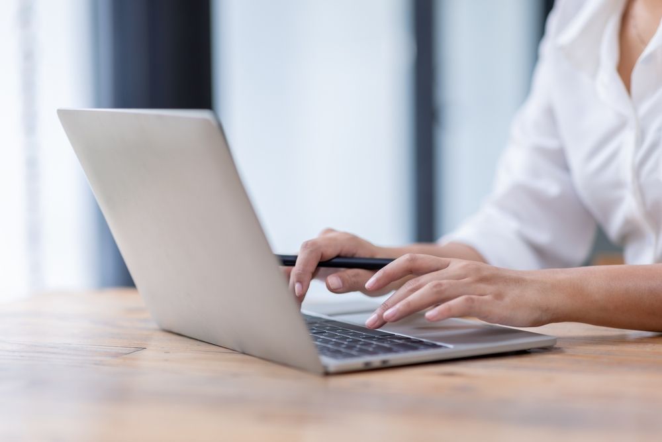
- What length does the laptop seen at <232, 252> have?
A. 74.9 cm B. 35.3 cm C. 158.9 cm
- B. 35.3 cm
